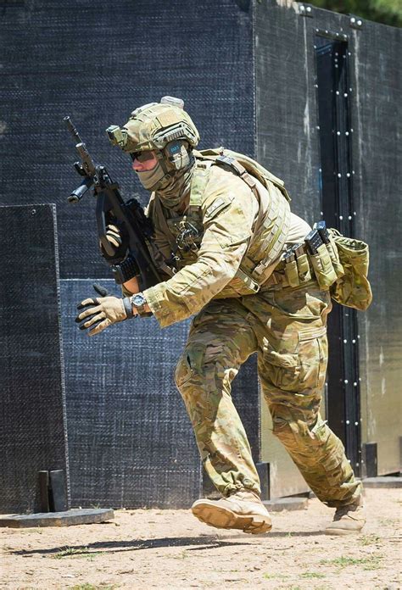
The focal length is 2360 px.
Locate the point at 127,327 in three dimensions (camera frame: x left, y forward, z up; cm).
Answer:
(41, 1314, -18)

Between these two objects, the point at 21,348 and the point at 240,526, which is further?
the point at 21,348

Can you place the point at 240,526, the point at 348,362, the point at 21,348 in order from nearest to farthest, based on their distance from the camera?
the point at 240,526 < the point at 21,348 < the point at 348,362

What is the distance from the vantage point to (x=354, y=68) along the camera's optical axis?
1509cm

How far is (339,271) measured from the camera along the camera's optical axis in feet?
36.9

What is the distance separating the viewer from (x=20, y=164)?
45.0 feet

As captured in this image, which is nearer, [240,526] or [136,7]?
[240,526]

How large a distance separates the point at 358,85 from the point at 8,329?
3.96 metres

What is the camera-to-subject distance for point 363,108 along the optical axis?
15.2 m

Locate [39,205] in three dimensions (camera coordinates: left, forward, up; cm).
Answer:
(82, 1193, 45)

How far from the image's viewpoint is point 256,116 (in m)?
13.3

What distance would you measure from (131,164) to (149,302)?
4.15m

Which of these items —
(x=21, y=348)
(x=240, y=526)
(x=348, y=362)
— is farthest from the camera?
(x=348, y=362)

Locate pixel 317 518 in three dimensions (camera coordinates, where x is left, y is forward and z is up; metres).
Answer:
(-0.63, 12.71, -1.20)

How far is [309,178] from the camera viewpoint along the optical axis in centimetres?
1424

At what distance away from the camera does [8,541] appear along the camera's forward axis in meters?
10.6

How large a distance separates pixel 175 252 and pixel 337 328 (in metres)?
4.49

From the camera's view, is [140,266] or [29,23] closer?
[140,266]

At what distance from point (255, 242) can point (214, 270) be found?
3.19 feet

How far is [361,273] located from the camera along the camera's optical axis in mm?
11398

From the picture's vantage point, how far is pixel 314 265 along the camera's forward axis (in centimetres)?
1085

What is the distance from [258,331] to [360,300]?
851mm

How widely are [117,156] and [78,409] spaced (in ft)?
4.99
